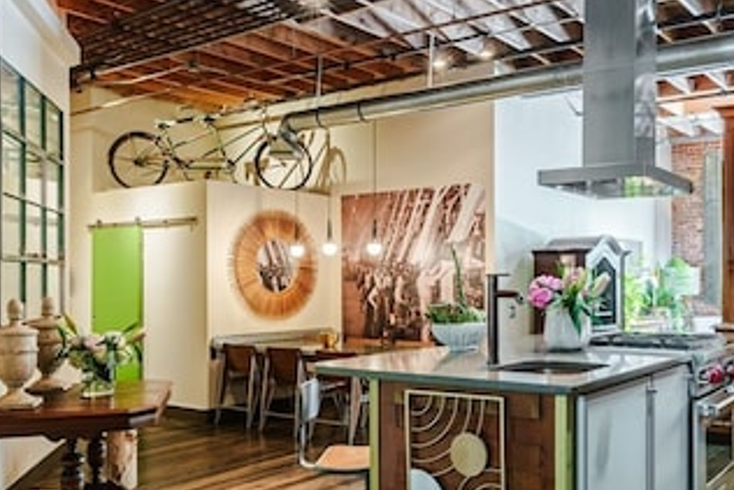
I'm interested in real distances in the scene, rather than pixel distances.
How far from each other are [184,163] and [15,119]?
12.3 ft

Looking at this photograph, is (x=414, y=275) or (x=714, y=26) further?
(x=414, y=275)

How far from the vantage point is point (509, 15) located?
5.78 m

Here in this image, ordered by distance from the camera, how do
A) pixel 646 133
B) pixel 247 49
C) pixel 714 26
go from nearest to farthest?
pixel 646 133
pixel 714 26
pixel 247 49

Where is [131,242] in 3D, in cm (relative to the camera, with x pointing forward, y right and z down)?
(808, -243, -1)

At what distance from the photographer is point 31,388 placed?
4256mm

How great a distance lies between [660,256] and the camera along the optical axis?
950 cm

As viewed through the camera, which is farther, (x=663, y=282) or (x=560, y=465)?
(x=663, y=282)

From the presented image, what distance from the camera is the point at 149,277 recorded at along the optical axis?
25.7 feet

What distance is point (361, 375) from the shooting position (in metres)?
2.58

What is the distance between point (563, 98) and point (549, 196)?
1157 mm

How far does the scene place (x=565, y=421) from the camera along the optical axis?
2168 millimetres

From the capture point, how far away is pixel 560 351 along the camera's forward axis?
10.6 feet

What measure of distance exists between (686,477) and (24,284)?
4217mm

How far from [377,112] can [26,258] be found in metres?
3.08

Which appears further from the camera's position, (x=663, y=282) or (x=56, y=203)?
(x=663, y=282)

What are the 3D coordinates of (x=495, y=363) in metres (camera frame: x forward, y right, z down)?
(2.78, 0.51, 0.47)

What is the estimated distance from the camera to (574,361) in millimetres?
2914

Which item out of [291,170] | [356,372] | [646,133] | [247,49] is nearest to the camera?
[356,372]

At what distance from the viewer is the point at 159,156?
880 centimetres

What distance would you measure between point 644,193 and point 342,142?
462 centimetres

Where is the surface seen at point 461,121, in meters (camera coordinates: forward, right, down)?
(6.98, 0.94, -1.18)

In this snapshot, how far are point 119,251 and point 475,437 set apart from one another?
6572 mm
